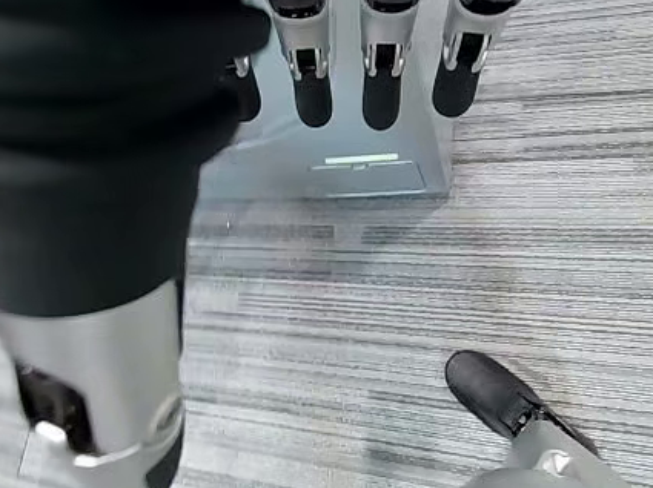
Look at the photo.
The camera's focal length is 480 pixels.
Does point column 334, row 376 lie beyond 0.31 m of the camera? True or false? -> True.
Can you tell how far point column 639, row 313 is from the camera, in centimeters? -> 53.3 cm.
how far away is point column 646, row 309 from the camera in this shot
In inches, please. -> 20.9 in.
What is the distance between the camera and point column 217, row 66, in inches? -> 2.6 in.
